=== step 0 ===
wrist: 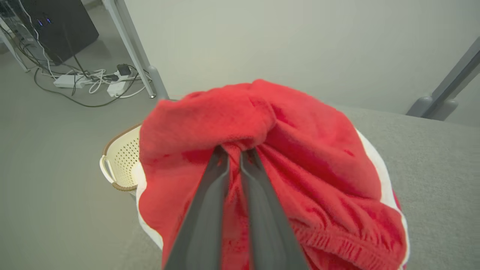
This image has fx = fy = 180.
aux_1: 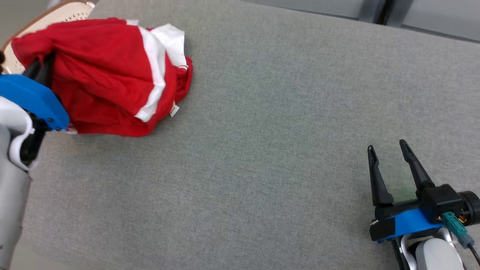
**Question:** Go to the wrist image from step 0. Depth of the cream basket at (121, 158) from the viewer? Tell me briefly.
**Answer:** Somewhere near 636mm.

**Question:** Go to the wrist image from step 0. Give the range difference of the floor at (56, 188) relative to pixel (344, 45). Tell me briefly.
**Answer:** The floor at (56, 188) sits 202mm further back.

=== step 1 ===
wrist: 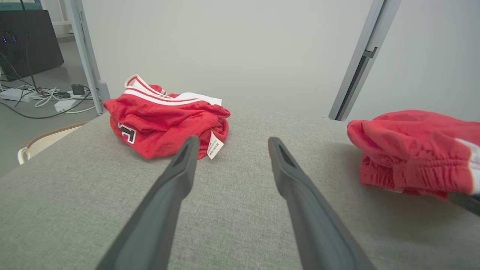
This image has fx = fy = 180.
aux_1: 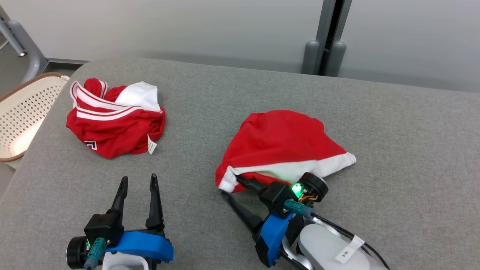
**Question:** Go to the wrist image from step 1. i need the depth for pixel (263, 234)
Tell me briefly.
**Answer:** 172mm from the camera.

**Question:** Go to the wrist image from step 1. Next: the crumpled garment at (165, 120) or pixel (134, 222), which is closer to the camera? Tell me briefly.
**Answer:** Pretty sure it's pixel (134, 222).

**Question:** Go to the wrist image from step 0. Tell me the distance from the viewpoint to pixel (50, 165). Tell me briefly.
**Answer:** Roughly 761mm from the viewpoint.

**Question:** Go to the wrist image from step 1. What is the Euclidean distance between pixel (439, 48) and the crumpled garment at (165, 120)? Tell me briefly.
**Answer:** Roughly 795mm in a straight line.

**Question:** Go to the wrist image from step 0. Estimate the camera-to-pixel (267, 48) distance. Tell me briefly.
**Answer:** 556mm or so.

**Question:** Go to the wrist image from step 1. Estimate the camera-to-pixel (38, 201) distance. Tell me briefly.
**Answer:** Roughly 184mm from the viewpoint.

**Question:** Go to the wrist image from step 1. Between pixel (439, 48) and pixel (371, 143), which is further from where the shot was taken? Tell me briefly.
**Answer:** That would be pixel (439, 48).

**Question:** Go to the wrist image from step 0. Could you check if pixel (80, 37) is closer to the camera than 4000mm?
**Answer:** yes

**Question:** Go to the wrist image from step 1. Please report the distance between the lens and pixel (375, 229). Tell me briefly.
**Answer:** Roughly 181mm.

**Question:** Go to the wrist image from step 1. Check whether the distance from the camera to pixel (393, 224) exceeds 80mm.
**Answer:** yes

